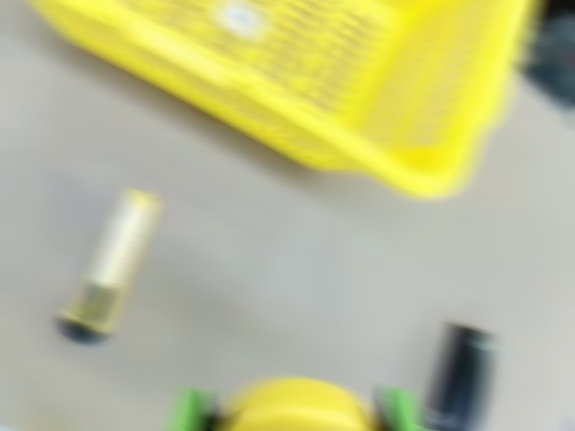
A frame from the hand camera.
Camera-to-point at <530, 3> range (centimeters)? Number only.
29.8

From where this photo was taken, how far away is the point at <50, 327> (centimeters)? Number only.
38.8

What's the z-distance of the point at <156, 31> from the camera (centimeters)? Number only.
23.9

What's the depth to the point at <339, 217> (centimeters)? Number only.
45.6

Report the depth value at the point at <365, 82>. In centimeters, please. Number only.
45.8

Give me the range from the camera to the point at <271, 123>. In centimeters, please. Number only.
32.7

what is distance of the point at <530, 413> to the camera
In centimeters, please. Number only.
50.9

